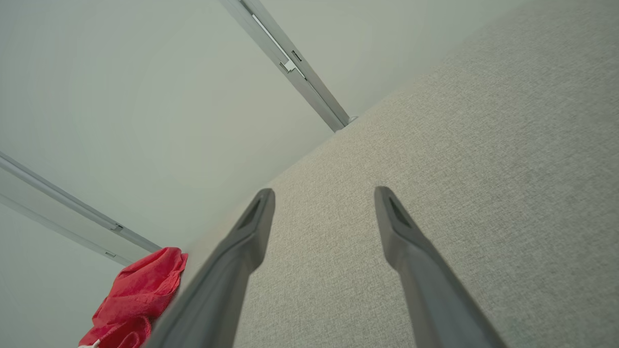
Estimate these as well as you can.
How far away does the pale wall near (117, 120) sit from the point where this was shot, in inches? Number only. 29.4
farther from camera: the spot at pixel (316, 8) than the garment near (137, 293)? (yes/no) Yes
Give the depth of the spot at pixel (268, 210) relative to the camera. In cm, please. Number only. 9.8
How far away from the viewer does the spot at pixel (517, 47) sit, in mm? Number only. 282
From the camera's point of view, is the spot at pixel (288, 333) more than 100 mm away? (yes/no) Yes
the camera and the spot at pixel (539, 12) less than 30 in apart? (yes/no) Yes
